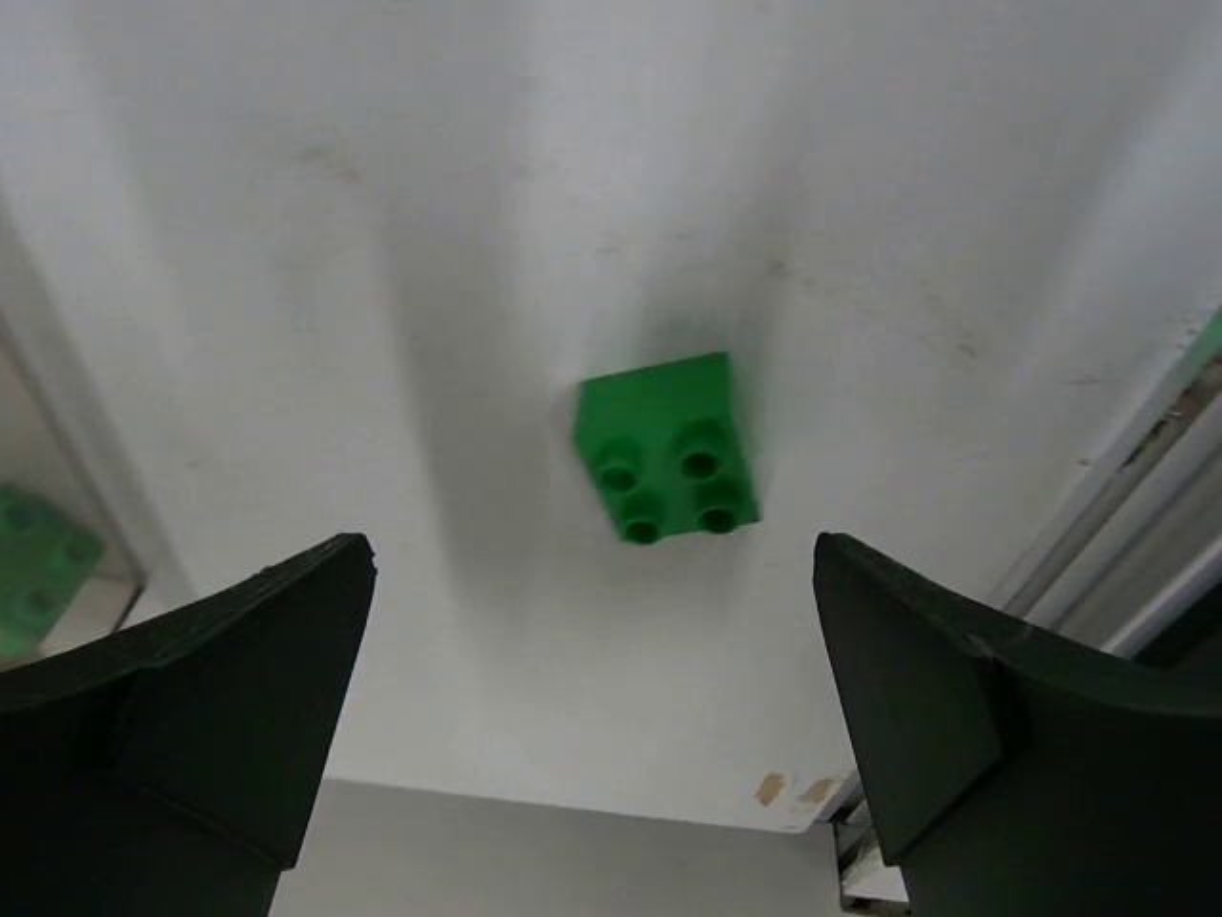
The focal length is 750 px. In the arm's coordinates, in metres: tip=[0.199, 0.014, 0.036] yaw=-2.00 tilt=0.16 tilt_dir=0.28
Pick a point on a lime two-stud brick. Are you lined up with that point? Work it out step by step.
Lime two-stud brick: at (655, 430)
Spot straight below the gripper: (603, 453)
Offset right in the picture ≈ 0.012 m
Offset up in the picture ≈ 0.023 m
Picture right, in the arm's axes = (cos(yaw), sin(yaw)) = (cos(-2.00), sin(-2.00)) = (-0.416, -0.909)
Picture up, in the arm's axes = (-sin(yaw), cos(yaw)) = (0.909, -0.416)
Move = offset right · picture right + offset up · picture up = 0.012 · (-0.416, -0.909) + 0.023 · (0.909, -0.416) = (0.016, -0.020) m
Goal = tip + move = (0.199, 0.014) + (0.016, -0.020) = (0.215, -0.006) m
Length of the move = √(0.016² + (-0.020)²) = 0.026 m
Lined up (within 0.02 m)? 0.026 ≥ 0.02, so no
